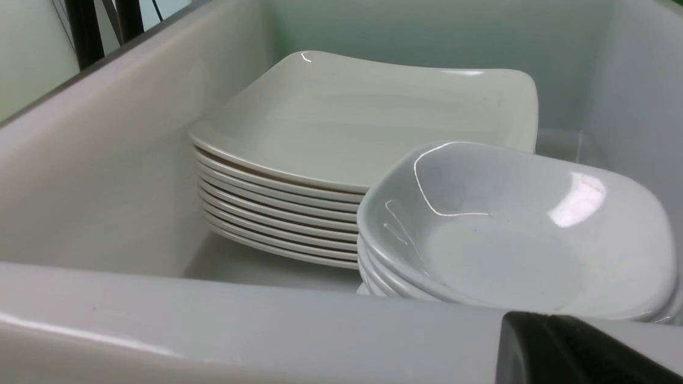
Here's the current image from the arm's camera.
Weighing pixel (645, 273) against pixel (76, 315) for camera distance, the nearer is pixel (76, 315).
A string stretched from pixel (645, 273) to pixel (644, 92) would measure 31.7 cm.
The 3D distance between pixel (481, 281) and pixel (76, 315) comes to 15.3 cm.
